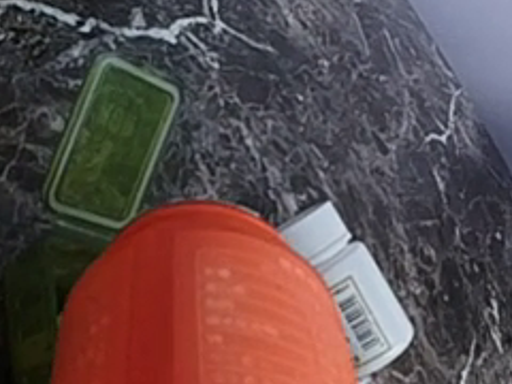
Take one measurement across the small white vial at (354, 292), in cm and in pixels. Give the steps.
Physical size ≈ 5.9 cm
Edges: (311, 210), (391, 361)
Size in pixels = √((391 − 311)² + (361 − 210)²) = 171 px
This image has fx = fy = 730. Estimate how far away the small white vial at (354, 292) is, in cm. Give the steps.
Depth = focal length × physical size / size in pixels = 730 × 5.9 / 171 = 25.2 cm
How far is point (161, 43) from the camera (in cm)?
28.2
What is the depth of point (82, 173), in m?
0.173
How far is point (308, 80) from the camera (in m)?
0.376
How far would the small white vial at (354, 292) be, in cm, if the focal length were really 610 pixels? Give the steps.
Depth = focal length × physical size / size in pixels = 610 × 5.9 / 171 = 21.0 cm
